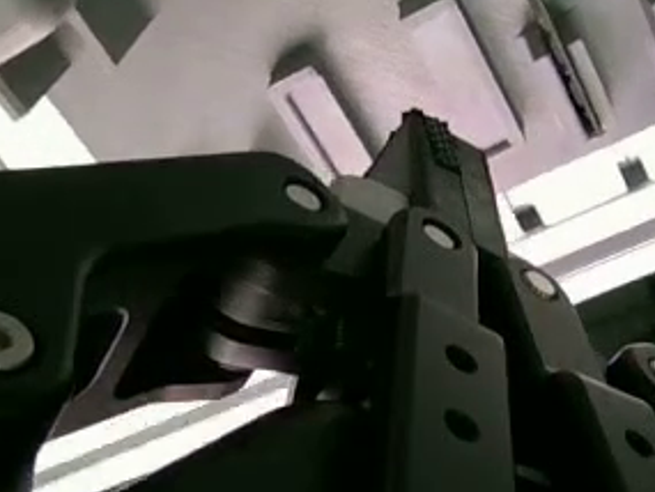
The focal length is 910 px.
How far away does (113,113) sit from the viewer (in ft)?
1.005

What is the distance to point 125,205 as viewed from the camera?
100 millimetres

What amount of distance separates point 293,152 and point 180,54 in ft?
0.161

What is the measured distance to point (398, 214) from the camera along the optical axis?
127mm

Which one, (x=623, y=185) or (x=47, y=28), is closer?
(x=47, y=28)

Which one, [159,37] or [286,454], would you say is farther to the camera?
[159,37]

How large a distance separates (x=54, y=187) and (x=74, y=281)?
1.5cm

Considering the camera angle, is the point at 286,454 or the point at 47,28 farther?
the point at 47,28

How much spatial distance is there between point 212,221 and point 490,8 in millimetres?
197

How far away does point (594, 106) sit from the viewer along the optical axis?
268 millimetres

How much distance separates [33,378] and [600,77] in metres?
0.247

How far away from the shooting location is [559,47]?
25.5cm

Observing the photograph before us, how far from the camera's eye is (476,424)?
0.087 m

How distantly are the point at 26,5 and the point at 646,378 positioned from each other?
0.357 feet

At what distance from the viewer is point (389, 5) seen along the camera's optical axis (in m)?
0.279

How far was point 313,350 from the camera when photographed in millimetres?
116

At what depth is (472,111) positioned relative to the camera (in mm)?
287

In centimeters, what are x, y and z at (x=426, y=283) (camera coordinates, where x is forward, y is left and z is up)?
(11.0, -1.2, -0.5)

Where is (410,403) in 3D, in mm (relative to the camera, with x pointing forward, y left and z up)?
(85, -8, -15)

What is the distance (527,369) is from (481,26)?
0.621ft

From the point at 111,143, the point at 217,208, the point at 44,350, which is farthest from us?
the point at 111,143

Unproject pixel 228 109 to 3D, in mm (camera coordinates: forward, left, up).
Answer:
(302, 32, 45)

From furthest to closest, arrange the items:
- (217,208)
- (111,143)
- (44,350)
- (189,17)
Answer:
1. (111,143)
2. (189,17)
3. (217,208)
4. (44,350)
